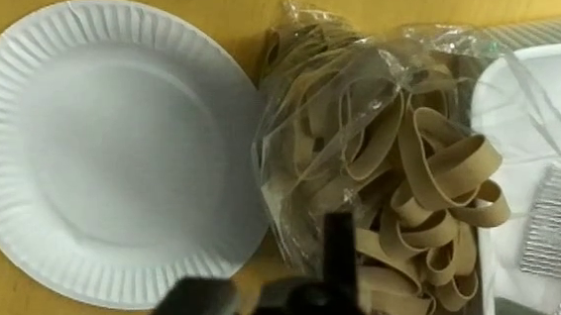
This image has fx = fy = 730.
### what depth is point (504,0) at
Measure in inches.
It's roughly 18.6 inches from the lens.

### Please tell me whether point (342,153) or point (177,245) is farther from the camera.
Point (177,245) is more distant.

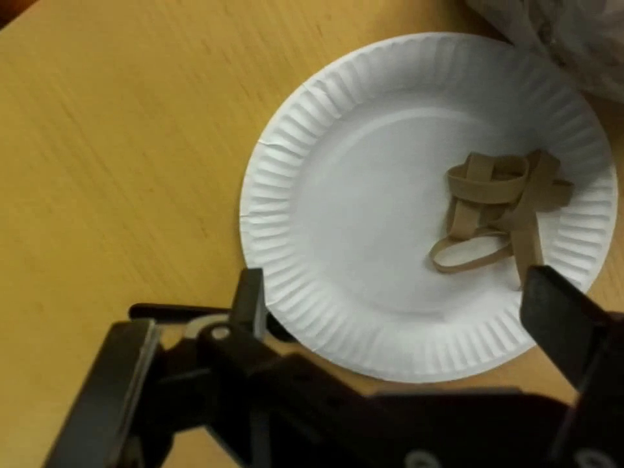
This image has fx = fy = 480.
### what depth is the white plate at (370,195) at
Measure in inches.
It's roughly 12.0 inches from the lens.

